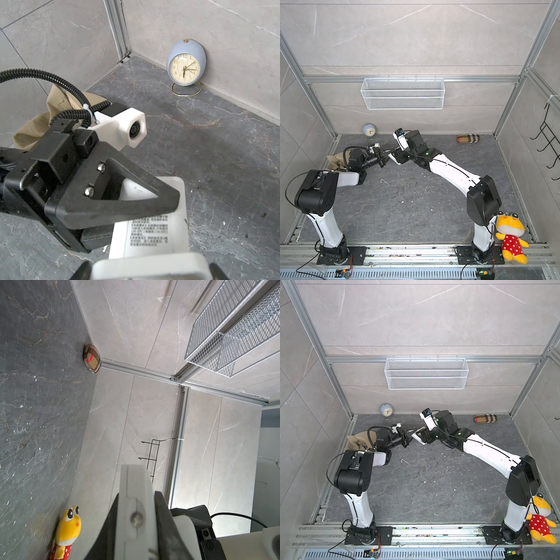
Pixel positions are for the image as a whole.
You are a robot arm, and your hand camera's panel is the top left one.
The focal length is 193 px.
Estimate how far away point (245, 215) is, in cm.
31.7
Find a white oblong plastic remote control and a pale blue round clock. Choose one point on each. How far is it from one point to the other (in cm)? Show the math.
White oblong plastic remote control: at (149, 236), depth: about 13.1 cm
Pale blue round clock: at (185, 66), depth: about 43.2 cm
Offset across the image: about 26.0 cm
Depth offset = 43.2 - 13.1 = 30.1 cm
Distance = sqrt(offset across the image^2 + depth offset^2) = sqrt(26.0^2 + 30.1^2) = 39.8 cm
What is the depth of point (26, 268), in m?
0.329
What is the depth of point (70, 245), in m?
0.162
